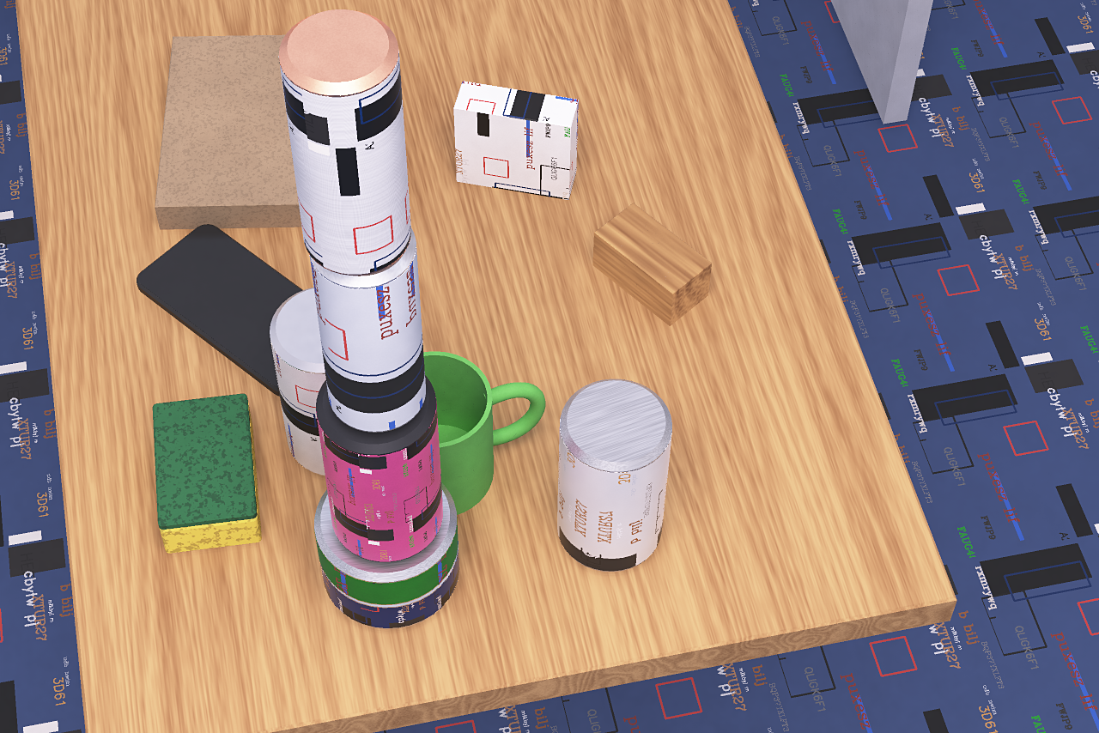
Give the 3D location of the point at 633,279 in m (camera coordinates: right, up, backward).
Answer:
(0.057, 0.059, -1.395)

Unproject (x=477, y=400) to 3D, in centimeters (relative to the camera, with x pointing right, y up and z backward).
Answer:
(-4.5, -2.1, -129.7)

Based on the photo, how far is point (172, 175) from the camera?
143.6 centimetres

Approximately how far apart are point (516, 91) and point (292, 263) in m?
0.195

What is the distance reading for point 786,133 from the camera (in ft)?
8.902

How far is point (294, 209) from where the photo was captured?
142.8 cm

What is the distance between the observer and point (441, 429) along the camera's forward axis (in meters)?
1.340

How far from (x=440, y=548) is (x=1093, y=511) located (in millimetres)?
1354

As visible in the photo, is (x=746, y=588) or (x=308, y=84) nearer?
(x=308, y=84)

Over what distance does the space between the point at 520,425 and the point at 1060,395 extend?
131.8 cm

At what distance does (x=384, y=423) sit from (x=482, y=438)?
168mm

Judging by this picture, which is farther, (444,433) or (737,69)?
(737,69)

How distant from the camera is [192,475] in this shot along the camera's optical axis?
1.280 m

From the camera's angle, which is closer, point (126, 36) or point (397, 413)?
point (397, 413)

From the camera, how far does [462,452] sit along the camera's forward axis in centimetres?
125.2

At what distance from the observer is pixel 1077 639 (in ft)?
7.465

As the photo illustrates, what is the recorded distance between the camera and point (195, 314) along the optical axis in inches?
54.62
